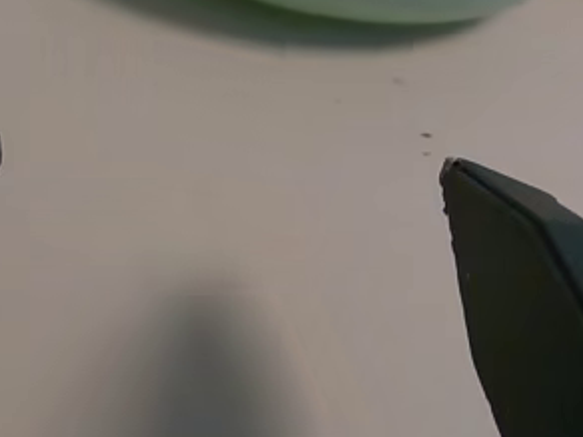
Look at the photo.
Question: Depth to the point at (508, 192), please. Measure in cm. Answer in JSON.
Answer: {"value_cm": 11.3}

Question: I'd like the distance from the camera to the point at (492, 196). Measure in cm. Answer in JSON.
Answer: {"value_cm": 11.4}

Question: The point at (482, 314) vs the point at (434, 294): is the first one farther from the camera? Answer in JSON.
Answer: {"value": false}

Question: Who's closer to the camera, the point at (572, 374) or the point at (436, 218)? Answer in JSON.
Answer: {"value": "point at (572, 374)"}

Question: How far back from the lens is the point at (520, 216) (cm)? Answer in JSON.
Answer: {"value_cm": 10.8}

